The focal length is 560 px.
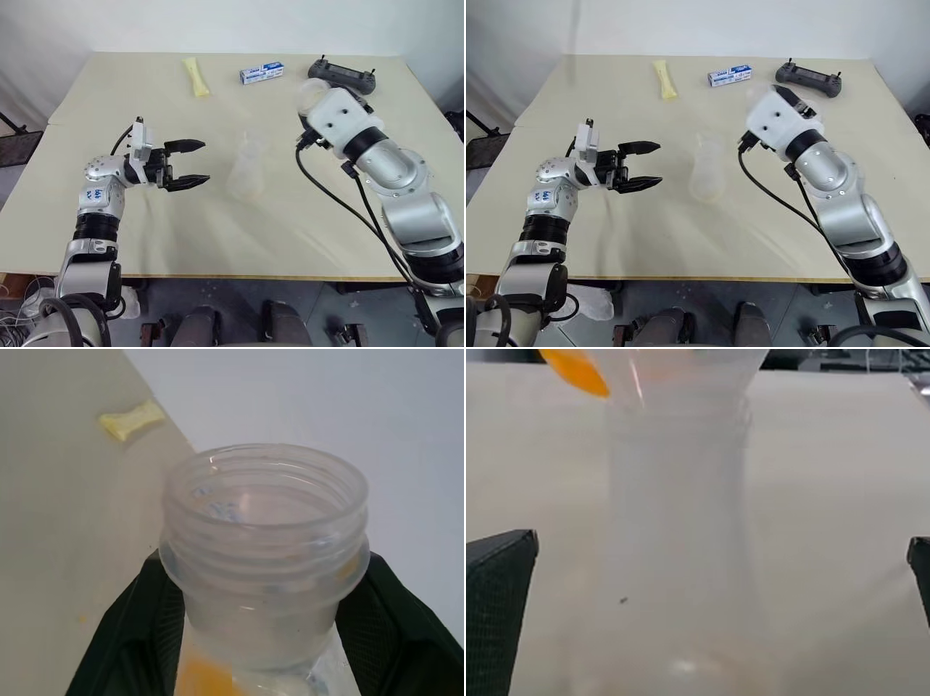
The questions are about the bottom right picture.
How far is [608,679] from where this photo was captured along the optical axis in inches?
9.66

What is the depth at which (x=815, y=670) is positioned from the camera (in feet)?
0.835

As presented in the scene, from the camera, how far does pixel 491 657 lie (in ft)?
0.254

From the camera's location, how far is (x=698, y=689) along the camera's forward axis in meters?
0.242

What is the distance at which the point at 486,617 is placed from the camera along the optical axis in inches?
2.99
